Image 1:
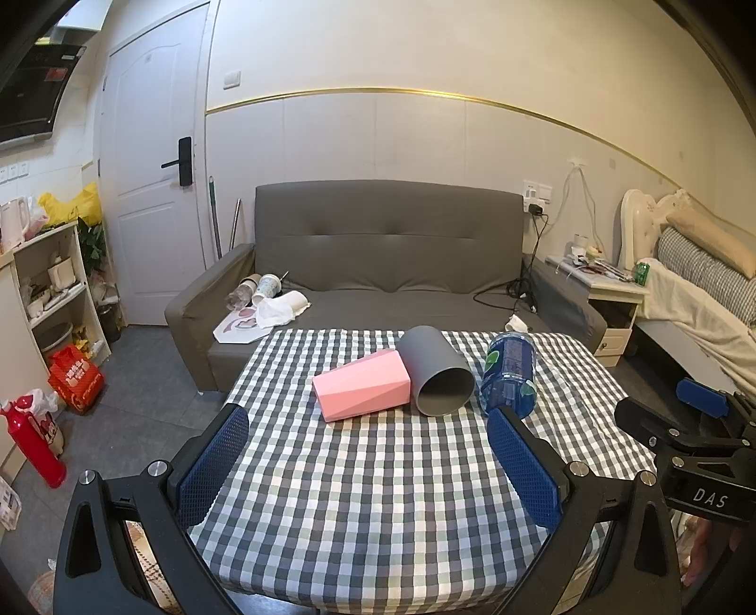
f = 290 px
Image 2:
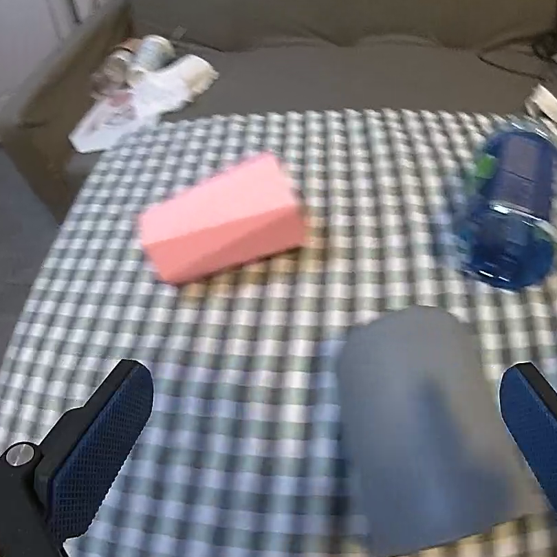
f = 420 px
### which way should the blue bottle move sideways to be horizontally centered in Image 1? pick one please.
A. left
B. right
A

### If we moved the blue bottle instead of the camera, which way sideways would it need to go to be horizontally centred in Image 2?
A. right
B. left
B

